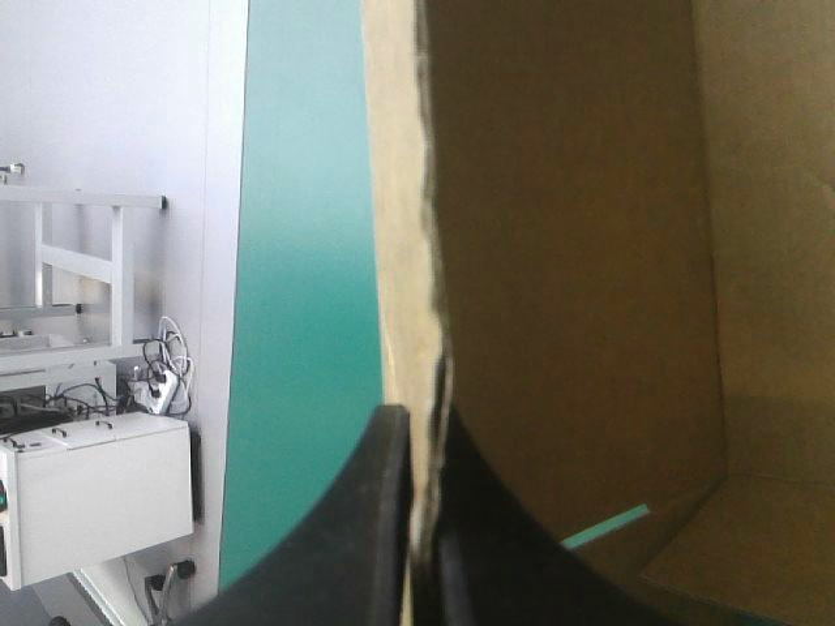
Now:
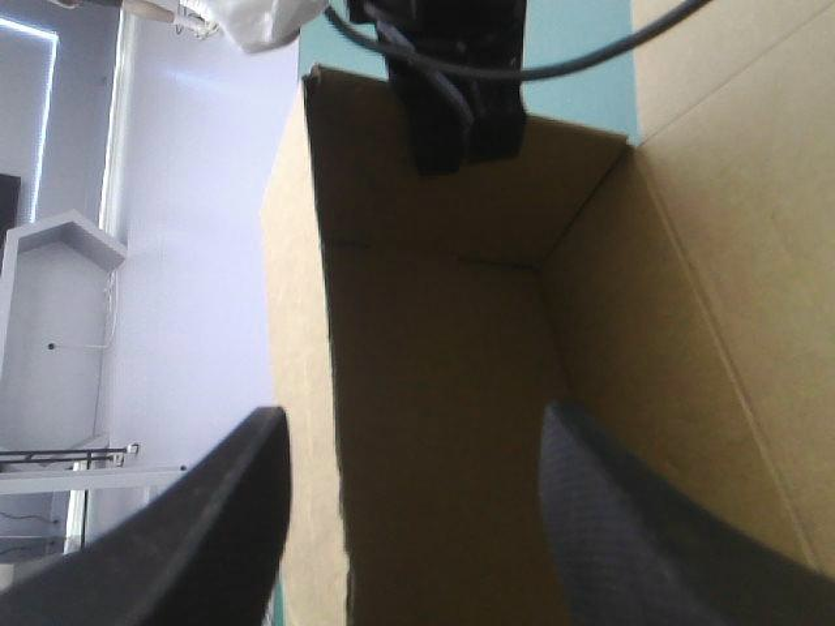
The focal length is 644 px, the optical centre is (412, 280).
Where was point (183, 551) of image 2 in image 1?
on the gripper
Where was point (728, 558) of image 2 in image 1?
on the gripper
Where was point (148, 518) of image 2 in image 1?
on the gripper
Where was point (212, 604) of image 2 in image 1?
on the gripper
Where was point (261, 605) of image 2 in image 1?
on the gripper
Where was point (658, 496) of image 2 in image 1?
on the gripper
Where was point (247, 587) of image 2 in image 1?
on the gripper
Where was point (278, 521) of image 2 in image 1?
on the gripper
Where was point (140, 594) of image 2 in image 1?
on the gripper
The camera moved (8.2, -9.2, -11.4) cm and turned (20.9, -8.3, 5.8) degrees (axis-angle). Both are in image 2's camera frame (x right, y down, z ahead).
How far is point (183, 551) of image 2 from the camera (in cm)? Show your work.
Same point in image 1: it moves with the camera, so can't triangulate
Depth by eye ≈ 7.2 cm
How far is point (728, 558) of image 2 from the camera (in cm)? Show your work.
Same point in image 1: it moves with the camera, so can't triangulate
Depth by eye ≈ 7.0 cm
